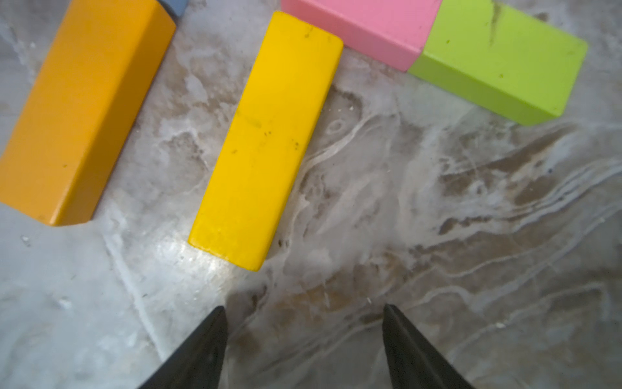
> left shift needed to align gripper with the pink block at pixel (363, 26)?
No.
> The flat yellow block at pixel (266, 141): left or right of the hand?
Left.
